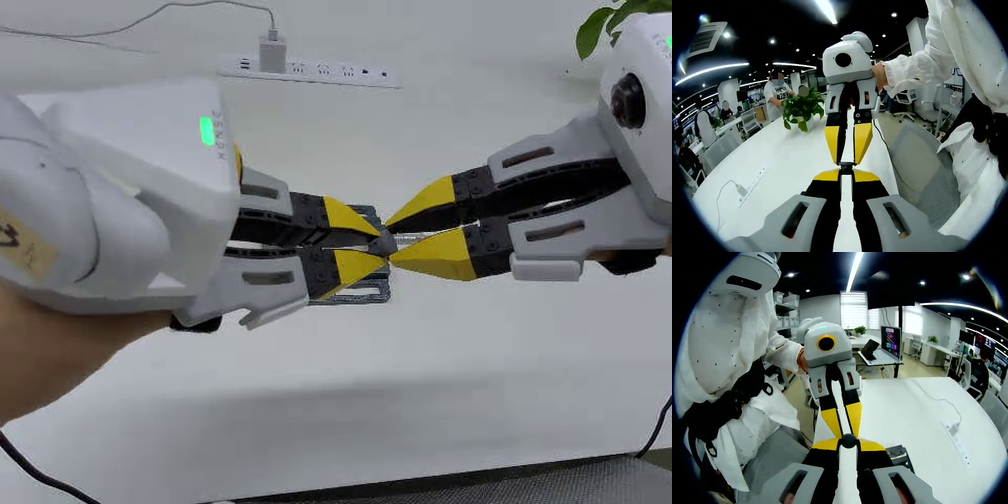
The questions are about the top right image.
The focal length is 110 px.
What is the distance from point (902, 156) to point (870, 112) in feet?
1.020

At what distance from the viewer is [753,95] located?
418.2cm

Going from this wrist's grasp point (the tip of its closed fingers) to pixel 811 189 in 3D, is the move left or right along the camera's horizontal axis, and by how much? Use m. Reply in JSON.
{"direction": "left", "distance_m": 0.028}

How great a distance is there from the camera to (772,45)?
268.6 centimetres

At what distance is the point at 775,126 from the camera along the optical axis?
103.1 centimetres

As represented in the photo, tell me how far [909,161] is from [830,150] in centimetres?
31.4

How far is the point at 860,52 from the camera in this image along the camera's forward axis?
0.438 ft

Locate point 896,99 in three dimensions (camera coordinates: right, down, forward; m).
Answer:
(1.174, -0.519, 2.214)

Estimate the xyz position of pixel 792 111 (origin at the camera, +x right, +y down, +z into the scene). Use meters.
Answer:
(-0.349, -0.077, 0.689)

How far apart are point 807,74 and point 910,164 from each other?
6120mm

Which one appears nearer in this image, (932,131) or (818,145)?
(818,145)

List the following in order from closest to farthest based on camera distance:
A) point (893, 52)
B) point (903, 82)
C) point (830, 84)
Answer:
point (830, 84) < point (903, 82) < point (893, 52)

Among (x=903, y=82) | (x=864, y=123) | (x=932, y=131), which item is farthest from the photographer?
(x=932, y=131)

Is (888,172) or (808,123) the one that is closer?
(888,172)

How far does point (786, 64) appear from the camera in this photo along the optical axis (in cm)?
443.7

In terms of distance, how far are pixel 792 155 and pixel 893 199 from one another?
1.918ft

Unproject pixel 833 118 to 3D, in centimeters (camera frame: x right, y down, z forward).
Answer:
(-1.5, -0.6, 15.3)

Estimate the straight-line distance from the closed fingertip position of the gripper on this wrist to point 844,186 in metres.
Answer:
0.271

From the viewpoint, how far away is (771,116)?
4.730 ft

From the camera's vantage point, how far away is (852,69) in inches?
6.03

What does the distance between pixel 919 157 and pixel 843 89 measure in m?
0.307

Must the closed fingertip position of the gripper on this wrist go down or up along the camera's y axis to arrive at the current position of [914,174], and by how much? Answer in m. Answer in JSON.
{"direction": "down", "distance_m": 0.104}

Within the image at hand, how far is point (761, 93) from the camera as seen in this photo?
4.579 meters

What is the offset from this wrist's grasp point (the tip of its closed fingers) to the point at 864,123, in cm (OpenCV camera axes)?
(2.1, -5.8, 2.0)

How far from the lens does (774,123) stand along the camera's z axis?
45.25 inches

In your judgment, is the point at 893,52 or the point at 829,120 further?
the point at 893,52

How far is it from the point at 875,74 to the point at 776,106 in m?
1.587
